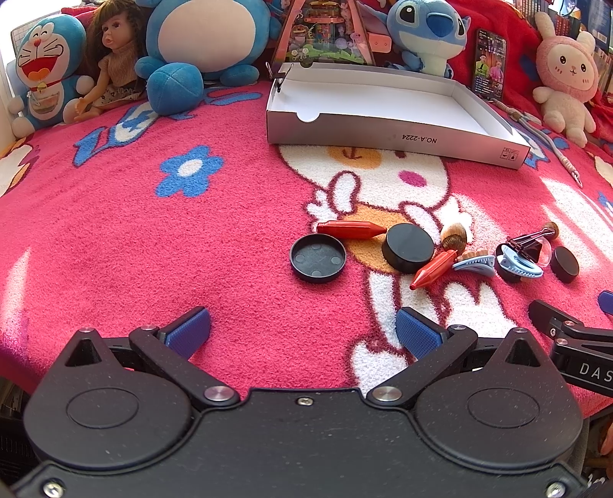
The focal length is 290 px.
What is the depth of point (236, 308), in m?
0.15
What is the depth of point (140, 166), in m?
0.24
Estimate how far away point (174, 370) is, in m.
0.07
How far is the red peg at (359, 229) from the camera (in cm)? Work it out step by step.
Real size ≈ 4.6 cm
Edges: (315, 228), (386, 231)
Size in the image = √((386 - 315)² + (231 - 228)²) = 71 px
Distance from the camera = focal length × real size / size in the image = 290 × 4.6 / 71 = 18.8 cm
